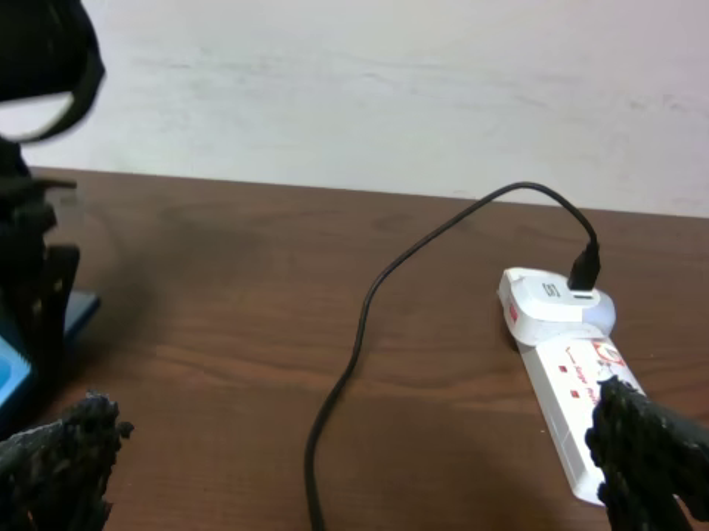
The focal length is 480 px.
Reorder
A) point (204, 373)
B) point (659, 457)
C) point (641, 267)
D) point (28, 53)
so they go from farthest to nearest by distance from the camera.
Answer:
1. point (641, 267)
2. point (204, 373)
3. point (28, 53)
4. point (659, 457)

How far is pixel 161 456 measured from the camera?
0.27m

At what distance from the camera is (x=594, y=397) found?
0.964 ft

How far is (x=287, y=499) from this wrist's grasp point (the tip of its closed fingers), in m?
0.19

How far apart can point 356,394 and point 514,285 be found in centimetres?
14.4

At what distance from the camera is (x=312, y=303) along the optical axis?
40.7 cm

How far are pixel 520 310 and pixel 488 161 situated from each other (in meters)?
0.30

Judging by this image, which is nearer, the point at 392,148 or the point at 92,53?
the point at 92,53

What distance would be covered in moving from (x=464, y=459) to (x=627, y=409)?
21.8cm

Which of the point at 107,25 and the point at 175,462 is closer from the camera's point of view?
the point at 175,462

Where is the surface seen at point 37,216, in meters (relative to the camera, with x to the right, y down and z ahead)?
(-0.178, -0.028, 0.262)

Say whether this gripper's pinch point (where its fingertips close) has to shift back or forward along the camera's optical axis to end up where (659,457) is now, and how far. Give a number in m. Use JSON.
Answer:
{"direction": "back", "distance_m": 0.018}

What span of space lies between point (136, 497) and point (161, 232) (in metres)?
0.30

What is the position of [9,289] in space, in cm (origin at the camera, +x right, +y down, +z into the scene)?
(-17.0, 1.2, 23.0)

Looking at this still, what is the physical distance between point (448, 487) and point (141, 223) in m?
0.41

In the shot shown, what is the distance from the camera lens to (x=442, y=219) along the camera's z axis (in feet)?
1.84

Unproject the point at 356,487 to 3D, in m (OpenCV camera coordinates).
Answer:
(0.001, 0.122, 0.263)

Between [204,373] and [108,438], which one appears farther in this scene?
[204,373]

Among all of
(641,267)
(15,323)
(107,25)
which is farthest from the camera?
(107,25)

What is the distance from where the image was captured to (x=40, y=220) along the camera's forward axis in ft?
0.86

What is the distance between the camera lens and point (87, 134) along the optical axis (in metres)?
0.60

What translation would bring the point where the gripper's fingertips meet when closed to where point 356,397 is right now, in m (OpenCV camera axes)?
(0.004, 0.053, 0.224)

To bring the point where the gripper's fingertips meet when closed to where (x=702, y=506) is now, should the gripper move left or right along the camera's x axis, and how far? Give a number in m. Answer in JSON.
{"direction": "right", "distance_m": 0.053}

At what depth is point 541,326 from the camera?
1.081 ft

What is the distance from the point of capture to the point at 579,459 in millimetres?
267

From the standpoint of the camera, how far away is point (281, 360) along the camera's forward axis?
34.5cm
